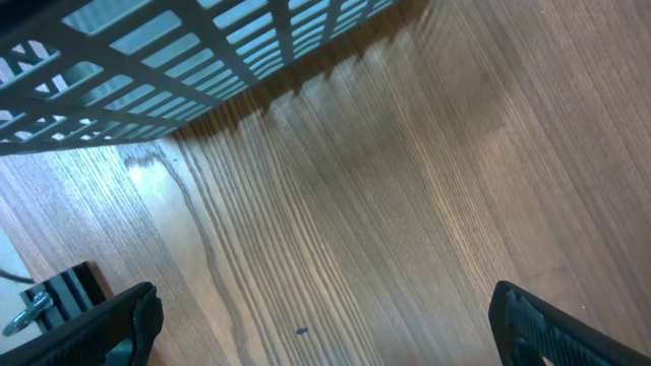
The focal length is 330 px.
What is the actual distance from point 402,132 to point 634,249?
0.28m

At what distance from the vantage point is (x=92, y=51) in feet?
0.38

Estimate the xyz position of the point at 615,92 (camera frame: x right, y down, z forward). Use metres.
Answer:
(0.305, -0.098, 0.345)

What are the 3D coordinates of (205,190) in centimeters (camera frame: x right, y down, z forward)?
(-12.4, 0.6, 34.1)

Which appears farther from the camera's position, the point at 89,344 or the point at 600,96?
the point at 600,96

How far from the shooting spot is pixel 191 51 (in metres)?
0.16

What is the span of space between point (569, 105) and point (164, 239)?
1.468ft

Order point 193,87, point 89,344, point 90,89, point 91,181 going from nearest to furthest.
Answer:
1. point 89,344
2. point 90,89
3. point 193,87
4. point 91,181

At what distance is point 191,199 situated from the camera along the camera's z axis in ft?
1.12

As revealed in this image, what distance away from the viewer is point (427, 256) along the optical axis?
348 millimetres

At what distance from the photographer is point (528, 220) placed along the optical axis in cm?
34.9

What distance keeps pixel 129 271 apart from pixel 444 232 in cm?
33.2

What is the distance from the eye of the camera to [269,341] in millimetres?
349

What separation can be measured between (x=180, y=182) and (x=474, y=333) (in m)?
0.35

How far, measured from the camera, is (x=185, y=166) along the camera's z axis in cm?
33.9

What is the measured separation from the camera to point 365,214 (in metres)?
0.34

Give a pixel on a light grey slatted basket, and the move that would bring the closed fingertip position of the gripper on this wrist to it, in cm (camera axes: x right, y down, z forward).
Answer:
(154,51), offset (-7.3, -9.1, 4.5)

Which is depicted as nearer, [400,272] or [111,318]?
[111,318]
